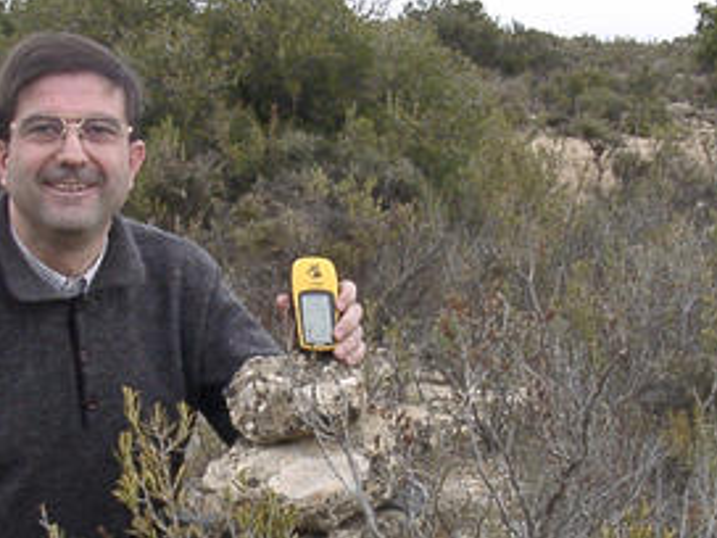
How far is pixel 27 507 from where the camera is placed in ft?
9.12

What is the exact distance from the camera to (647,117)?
16785mm

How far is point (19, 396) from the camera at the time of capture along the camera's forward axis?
279 centimetres

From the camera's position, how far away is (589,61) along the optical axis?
83.3 ft

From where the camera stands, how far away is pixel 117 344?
9.49 feet

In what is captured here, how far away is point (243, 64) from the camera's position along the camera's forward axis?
827 centimetres

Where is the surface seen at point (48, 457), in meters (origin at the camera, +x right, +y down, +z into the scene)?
(-0.64, 0.39, 2.79)

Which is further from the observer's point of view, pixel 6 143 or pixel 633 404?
pixel 633 404

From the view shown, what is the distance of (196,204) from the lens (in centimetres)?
747

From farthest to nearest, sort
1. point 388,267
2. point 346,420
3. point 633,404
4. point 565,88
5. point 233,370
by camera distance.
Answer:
point 565,88
point 388,267
point 633,404
point 233,370
point 346,420

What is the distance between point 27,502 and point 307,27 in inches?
239

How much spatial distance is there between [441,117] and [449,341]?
16.3 feet

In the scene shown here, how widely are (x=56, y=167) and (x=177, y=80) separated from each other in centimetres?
520

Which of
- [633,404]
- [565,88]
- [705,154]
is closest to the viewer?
[633,404]

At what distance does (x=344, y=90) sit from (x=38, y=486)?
597 centimetres

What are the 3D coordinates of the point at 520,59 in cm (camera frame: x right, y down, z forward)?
(277, -358, 2437)

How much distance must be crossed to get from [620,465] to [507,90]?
1765 cm

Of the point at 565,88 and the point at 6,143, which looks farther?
the point at 565,88

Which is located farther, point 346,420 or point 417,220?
point 417,220

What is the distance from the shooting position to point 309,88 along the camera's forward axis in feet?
28.0

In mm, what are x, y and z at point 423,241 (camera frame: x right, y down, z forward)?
(323, -136, 7052)

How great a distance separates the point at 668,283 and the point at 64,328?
301 centimetres

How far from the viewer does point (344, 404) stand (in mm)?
2461
